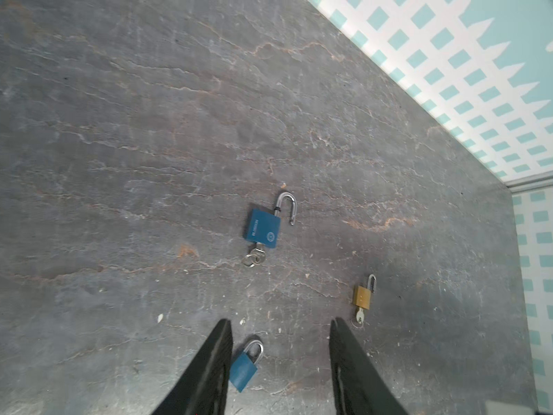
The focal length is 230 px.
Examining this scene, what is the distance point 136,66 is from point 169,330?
255mm

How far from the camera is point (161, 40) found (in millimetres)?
267

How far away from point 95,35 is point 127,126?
9.6cm

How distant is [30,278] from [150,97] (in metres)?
0.184

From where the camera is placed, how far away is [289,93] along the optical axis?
1.124 ft

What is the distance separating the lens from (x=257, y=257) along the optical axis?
263mm

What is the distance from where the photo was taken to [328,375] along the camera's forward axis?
28.6 centimetres

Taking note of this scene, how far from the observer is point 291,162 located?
0.321 m

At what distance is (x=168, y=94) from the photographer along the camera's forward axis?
0.259 meters

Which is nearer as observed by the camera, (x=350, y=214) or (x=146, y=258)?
(x=146, y=258)

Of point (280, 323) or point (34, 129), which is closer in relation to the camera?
point (34, 129)

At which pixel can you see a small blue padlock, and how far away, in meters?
[244, 370], 0.232 meters

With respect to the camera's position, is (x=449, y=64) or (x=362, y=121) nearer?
(x=362, y=121)

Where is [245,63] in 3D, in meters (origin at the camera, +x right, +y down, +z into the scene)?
(-0.043, -0.187, 0.316)

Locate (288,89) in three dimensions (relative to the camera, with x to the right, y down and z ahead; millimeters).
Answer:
(18, -167, 344)

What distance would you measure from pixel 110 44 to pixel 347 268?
37.7cm

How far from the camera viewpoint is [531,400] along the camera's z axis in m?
0.498

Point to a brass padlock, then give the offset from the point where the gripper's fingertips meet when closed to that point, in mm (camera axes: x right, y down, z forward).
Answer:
(363, 296), offset (120, 67, 227)

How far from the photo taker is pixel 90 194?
8.24 inches
